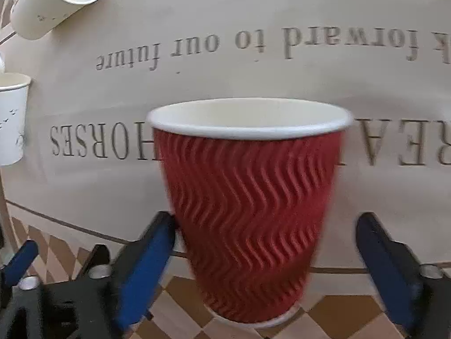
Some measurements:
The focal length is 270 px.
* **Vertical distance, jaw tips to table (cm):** 4.0
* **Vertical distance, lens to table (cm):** 16.1
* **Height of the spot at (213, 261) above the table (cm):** 7.0
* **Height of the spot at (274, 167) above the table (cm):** 7.6
